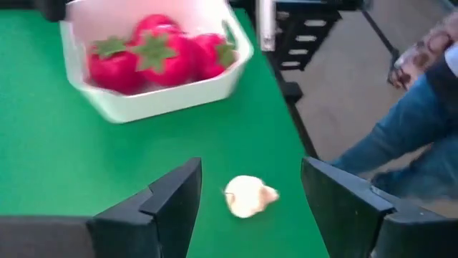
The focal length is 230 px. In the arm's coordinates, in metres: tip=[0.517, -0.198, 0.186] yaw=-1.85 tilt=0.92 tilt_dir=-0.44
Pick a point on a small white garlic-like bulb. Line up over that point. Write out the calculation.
Small white garlic-like bulb: pixel (248, 194)
Going straight down, the gripper lands at: (208, 231)
Error right in the image ≈ 0.036 m
Error up in the image ≈ 0.031 m
Image right, in the arm's axes = (cos(yaw), sin(yaw)) = (cos(-1.85), sin(-1.85)) = (-0.276, -0.961)
Image up, in the arm's axes = (-sin(yaw), cos(yaw)) = (0.961, -0.276)
Move = error right · image right + error up · image up = 0.036 · (-0.276, -0.961) + 0.031 · (0.961, -0.276) = (0.020, -0.043) m
New position = tip + move = (0.517, -0.198) + (0.020, -0.043) = (0.537, -0.241) m
Length of the move = √(0.020² + (-0.043)²) = 0.047 m
Lined up before the move (within 0.02 m)? 0.047 ≥ 0.02, so no
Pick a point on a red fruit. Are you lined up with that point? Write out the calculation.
Red fruit: pixel (215, 56)
Going straight down, the gripper lands at: (208, 231)
Error right in the image ≈ -0.010 m (as if seen from straight overhead; perspective puts the point's pixel right of the landing spot)
Error up in the image ≈ 0.185 m
Image right, in the arm's axes = (cos(yaw), sin(yaw)) = (cos(-1.85), sin(-1.85)) = (-0.276, -0.961)
Image up, in the arm's axes = (-sin(yaw), cos(yaw)) = (0.961, -0.276)
Move = error right · image right + error up · image up = -0.010 · (-0.276, -0.961) + 0.185 · (0.961, -0.276) = (0.181, -0.041) m
New position = tip + move = (0.517, -0.198) + (0.181, -0.041) = (0.698, -0.239) m
Length of the move = √(0.181² + (-0.041)²) = 0.186 m
Lined up (within 0.02 m)? 0.186 ≥ 0.02, so no
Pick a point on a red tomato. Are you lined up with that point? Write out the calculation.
Red tomato: pixel (153, 21)
Going straight down, the gripper lands at: (208, 231)
Error right in the image ≈ -0.094 m
Error up in the image ≈ 0.242 m
Image right, in the arm's axes = (cos(yaw), sin(yaw)) = (cos(-1.85), sin(-1.85)) = (-0.276, -0.961)
Image up, in the arm's axes = (-sin(yaw), cos(yaw)) = (0.961, -0.276)
Move = error right · image right + error up · image up = -0.094 · (-0.276, -0.961) + 0.242 · (0.961, -0.276) = (0.259, 0.024) m
New position = tip + move = (0.517, -0.198) + (0.259, 0.024) = (0.776, -0.174) m
Length of the move = √(0.259² + 0.024²) = 0.260 m
Lined up (within 0.02 m)? 0.260 ≥ 0.02, so no
